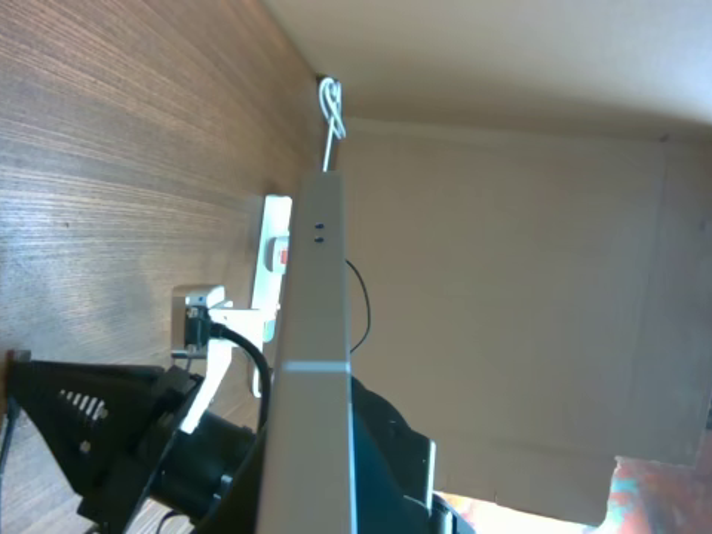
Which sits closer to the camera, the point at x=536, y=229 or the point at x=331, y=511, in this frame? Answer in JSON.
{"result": "point at x=331, y=511"}
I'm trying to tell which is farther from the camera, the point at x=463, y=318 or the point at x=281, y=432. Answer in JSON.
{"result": "point at x=463, y=318"}
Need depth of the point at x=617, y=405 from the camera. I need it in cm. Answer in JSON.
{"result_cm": 100.0}
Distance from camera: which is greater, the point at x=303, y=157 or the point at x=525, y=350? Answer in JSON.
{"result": "point at x=525, y=350"}
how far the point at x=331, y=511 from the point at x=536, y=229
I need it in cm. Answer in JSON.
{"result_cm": 99.9}
